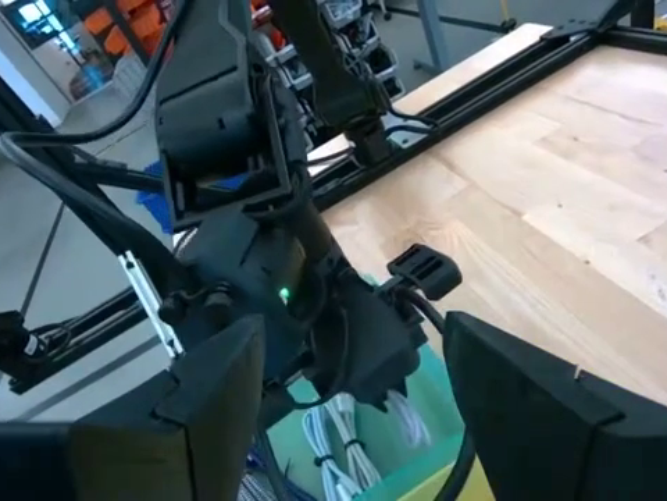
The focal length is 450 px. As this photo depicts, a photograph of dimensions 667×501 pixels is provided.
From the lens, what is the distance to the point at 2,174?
5.03 meters

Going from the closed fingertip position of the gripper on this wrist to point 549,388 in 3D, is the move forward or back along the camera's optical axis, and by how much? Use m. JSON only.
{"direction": "back", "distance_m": 0.041}

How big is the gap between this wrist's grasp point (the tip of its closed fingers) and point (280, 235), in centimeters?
13.0

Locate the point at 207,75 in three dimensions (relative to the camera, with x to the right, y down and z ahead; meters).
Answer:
(-0.068, -0.094, 0.238)

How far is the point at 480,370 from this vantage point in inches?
3.48

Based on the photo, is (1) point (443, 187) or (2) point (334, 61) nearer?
(2) point (334, 61)

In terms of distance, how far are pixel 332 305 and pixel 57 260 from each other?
3.25 m

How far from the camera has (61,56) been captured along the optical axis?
4783 millimetres

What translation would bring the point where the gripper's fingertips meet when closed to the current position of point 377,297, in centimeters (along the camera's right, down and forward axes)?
(2.2, 0.9, 16.1)

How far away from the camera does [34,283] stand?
2.83m

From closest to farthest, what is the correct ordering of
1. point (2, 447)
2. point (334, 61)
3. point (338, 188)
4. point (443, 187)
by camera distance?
point (2, 447)
point (334, 61)
point (443, 187)
point (338, 188)

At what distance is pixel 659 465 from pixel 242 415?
6.2cm

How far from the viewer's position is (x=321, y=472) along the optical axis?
364mm

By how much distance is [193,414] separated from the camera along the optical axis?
0.06 metres

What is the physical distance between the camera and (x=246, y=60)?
237 millimetres

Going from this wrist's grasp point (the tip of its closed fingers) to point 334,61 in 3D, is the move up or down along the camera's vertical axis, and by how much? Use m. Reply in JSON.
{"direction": "up", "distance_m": 0.239}

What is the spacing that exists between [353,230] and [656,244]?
1.061ft

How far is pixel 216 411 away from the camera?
0.222 feet

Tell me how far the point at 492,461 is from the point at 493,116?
64.8 cm

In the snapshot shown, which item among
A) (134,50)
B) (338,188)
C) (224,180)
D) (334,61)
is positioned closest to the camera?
(224,180)

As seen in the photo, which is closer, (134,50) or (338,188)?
(338,188)

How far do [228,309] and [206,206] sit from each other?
69 millimetres

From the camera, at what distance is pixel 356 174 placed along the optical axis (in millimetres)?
660

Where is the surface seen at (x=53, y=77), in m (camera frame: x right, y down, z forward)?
(-3.112, -1.924, 4.790)

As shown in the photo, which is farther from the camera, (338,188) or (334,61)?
(338,188)

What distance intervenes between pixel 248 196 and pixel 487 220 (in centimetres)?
35.4

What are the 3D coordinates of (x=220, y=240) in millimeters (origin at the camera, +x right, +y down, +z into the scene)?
(-54, -5, 212)
